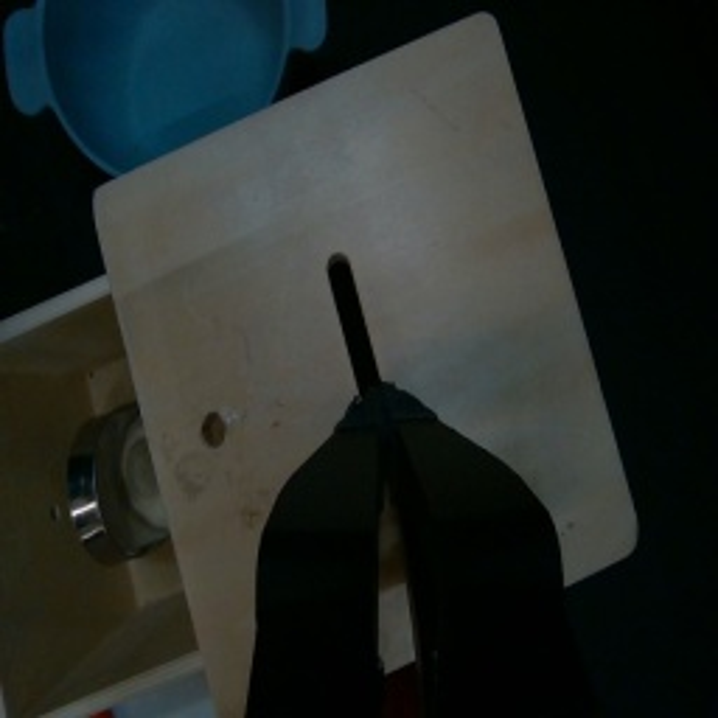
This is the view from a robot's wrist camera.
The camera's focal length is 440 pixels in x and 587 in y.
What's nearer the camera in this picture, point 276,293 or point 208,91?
Between point 276,293 and point 208,91, the one more in the foreground is point 276,293.

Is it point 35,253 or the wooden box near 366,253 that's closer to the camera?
When point 35,253 and the wooden box near 366,253 are compared by distance to the camera, the closer is the wooden box near 366,253.

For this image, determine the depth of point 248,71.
The photo places point 248,71 at a depth of 24.2 cm.

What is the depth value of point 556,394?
The photo places point 556,394 at a depth of 13.9 cm.

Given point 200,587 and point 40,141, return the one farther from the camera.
Between point 200,587 and point 40,141, the greater distance from the camera belongs to point 40,141.

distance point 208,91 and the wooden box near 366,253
Going straight from point 208,91 to the wooden box near 366,253 covers 16.0 cm.

